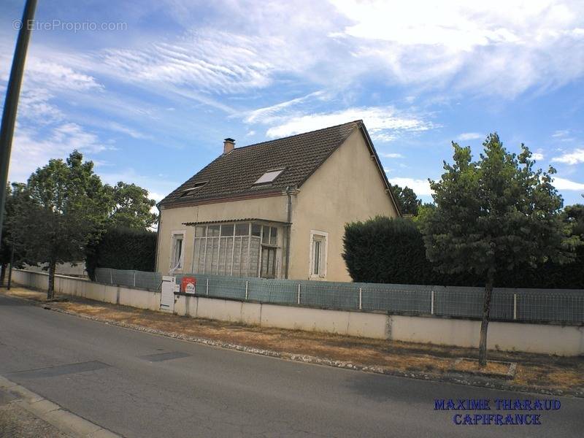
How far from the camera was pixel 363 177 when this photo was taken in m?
23.0

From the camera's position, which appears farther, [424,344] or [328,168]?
[328,168]

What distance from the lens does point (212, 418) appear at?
564 centimetres

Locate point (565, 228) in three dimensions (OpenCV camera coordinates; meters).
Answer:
(5.35, 0.18, 8.73)

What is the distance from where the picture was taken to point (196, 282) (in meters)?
17.9

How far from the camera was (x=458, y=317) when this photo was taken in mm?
11492

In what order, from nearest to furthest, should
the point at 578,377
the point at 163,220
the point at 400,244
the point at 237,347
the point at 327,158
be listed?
the point at 578,377 → the point at 237,347 → the point at 400,244 → the point at 327,158 → the point at 163,220

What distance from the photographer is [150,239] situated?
27.5 metres

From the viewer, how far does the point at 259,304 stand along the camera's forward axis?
50.3 feet

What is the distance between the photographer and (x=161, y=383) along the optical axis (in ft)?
24.3

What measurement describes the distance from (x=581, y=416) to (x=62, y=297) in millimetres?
24492

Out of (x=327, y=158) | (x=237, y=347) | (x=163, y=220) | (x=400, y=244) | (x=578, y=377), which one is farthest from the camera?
(x=163, y=220)

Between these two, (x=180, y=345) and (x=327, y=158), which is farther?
(x=327, y=158)

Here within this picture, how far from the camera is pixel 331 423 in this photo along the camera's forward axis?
5.57 metres

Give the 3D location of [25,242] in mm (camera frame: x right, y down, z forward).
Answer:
(-13283, 1184, 22266)

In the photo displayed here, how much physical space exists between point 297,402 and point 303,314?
7677mm

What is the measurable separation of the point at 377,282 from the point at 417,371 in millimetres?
5514

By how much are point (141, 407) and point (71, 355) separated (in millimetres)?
4434

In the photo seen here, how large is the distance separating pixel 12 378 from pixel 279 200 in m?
13.4

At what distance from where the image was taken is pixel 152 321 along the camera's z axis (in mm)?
16172

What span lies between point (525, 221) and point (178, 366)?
7324 millimetres

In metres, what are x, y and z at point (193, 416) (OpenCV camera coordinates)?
(-1.26, 2.53, 5.71)
